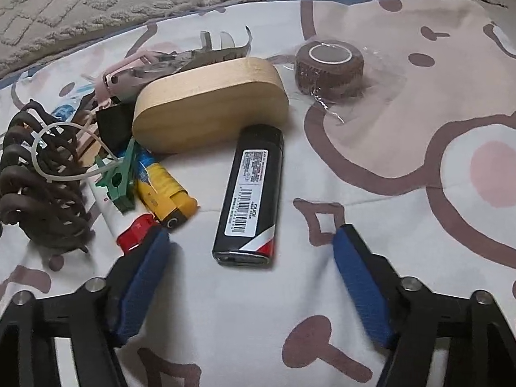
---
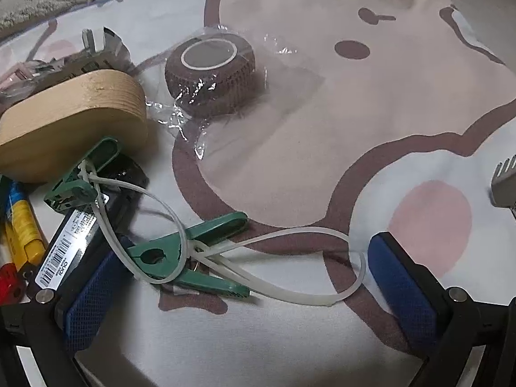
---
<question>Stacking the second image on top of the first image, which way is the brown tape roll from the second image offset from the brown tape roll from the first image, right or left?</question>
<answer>Left.</answer>
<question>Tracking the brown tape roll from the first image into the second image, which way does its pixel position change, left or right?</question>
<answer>Left.</answer>
